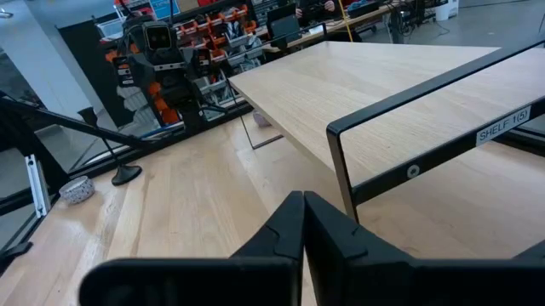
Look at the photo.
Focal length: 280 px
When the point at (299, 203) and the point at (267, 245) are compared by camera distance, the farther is the point at (299, 203).
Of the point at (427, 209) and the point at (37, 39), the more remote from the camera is the point at (37, 39).
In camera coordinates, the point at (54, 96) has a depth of 3.97 meters.
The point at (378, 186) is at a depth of 0.14 meters.
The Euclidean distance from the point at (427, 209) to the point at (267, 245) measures 0.29 meters.
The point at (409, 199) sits 0.31 meters from the camera.
